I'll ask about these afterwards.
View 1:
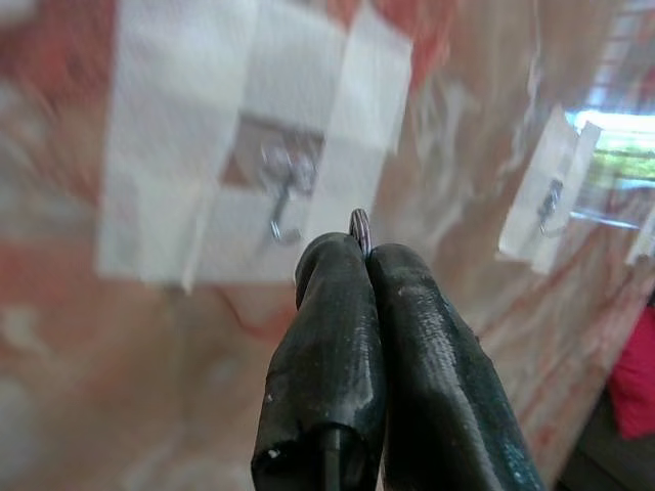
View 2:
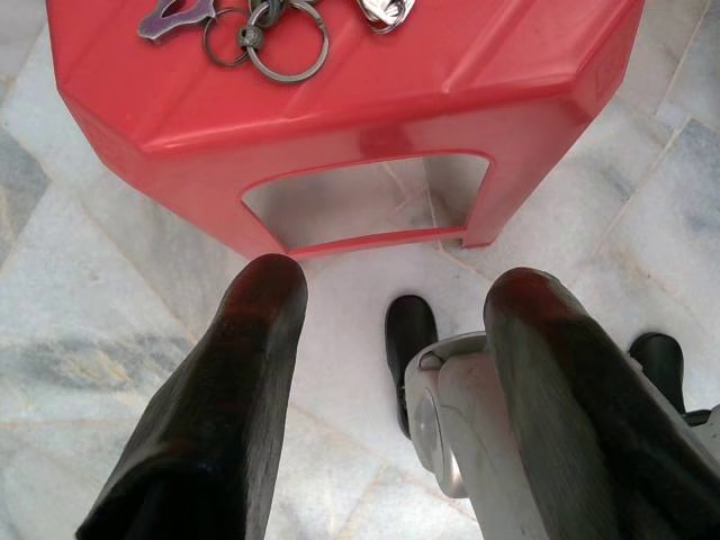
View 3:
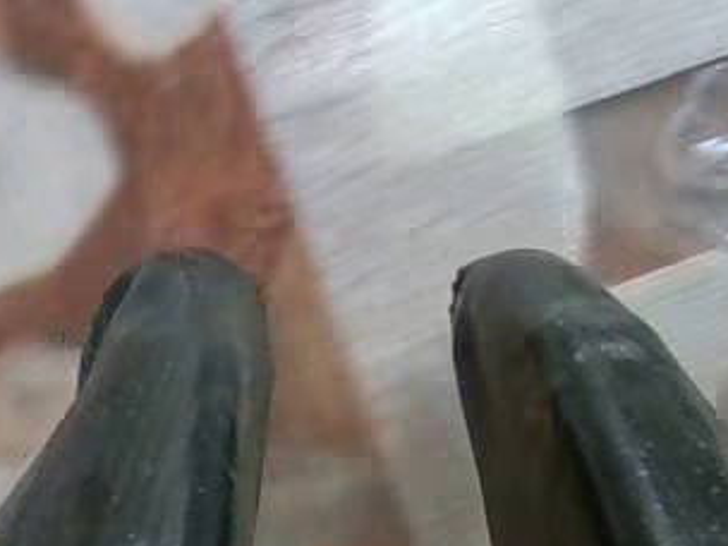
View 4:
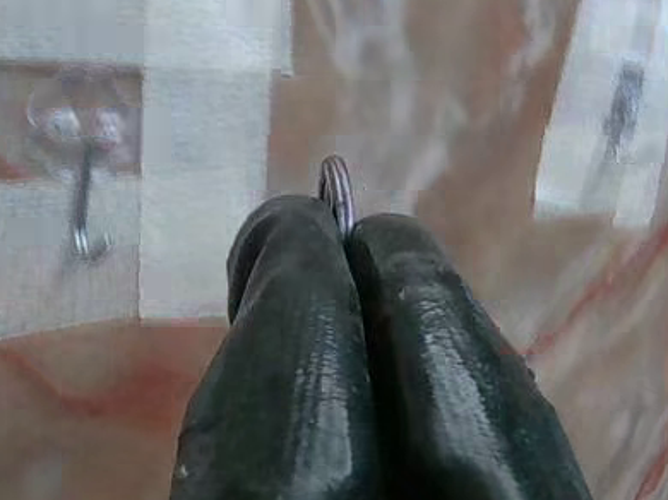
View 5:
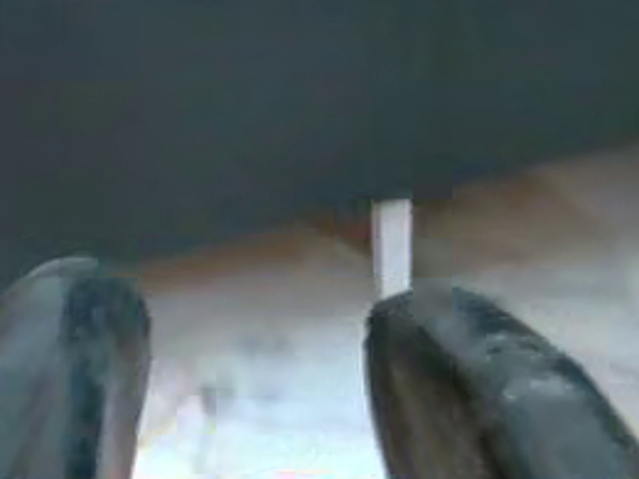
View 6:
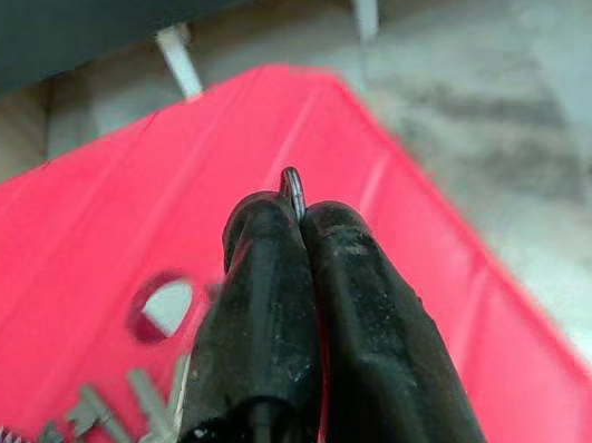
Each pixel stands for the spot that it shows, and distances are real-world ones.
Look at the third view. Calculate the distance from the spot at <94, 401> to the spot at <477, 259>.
approximately 0.059 m

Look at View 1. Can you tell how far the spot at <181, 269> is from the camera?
approximately 0.129 m

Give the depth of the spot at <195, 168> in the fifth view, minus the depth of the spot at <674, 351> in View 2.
0.380 m

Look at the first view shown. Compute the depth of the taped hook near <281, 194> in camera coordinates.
approximately 0.141 m

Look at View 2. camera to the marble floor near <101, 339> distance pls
approximately 0.659 m

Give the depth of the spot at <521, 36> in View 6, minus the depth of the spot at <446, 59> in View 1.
0.706 m

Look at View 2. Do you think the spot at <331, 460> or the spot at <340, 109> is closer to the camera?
the spot at <340, 109>

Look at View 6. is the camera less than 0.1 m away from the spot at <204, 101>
no

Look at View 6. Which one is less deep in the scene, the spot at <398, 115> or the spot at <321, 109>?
the spot at <321, 109>

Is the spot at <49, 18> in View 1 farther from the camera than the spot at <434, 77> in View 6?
no

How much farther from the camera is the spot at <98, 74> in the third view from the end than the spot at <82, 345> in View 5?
0.055 m

